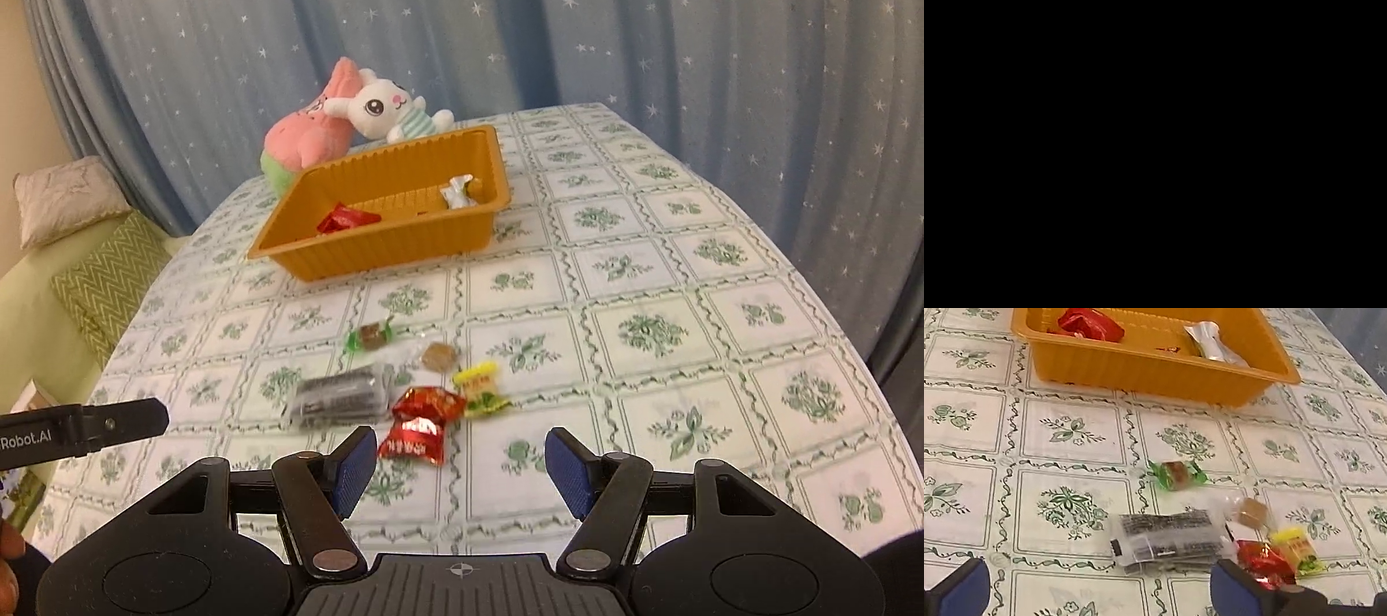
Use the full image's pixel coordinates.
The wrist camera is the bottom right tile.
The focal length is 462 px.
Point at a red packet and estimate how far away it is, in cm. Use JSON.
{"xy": [1088, 321], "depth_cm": 46.0}
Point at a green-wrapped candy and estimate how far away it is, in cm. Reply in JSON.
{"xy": [1175, 473], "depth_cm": 35.3}
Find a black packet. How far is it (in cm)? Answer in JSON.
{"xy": [1167, 540], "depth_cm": 29.4}
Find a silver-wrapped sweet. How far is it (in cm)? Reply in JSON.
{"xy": [1209, 339], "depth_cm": 49.8}
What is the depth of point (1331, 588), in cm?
31.5
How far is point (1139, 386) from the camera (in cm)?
43.0
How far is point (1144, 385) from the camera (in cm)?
42.7
